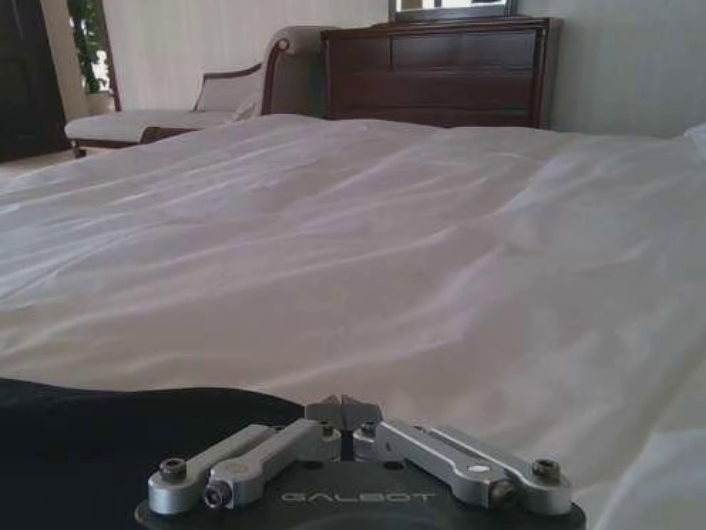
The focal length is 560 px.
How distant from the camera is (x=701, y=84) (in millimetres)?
2775

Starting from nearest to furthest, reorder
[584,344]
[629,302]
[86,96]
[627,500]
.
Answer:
[627,500] < [584,344] < [629,302] < [86,96]

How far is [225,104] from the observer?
3.736 metres

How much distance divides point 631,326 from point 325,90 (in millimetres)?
3032

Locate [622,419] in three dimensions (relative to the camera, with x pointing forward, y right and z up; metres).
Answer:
(0.350, 0.165, -0.095)

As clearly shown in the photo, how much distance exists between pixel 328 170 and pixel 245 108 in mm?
2360

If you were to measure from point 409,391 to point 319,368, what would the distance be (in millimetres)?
71

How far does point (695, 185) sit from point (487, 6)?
2.522 m

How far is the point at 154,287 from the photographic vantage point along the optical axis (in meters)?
0.537

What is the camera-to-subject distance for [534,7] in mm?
2945

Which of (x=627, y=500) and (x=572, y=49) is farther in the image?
(x=572, y=49)

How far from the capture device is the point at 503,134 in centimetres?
128.6

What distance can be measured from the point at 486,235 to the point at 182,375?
38.1 centimetres

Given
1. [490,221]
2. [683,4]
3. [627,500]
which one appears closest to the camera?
[627,500]

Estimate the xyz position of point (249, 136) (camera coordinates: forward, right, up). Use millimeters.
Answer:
(1327, -246, 306)

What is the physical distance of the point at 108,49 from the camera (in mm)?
4133

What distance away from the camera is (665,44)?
109.51 inches

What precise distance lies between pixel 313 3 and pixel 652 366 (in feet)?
11.304

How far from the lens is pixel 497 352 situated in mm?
425

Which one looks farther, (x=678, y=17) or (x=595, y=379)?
(x=678, y=17)

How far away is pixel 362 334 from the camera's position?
18.02 inches

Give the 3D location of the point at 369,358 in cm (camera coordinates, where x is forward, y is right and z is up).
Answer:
(42.4, 1.2, -7.1)

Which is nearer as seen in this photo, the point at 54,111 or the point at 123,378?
the point at 123,378
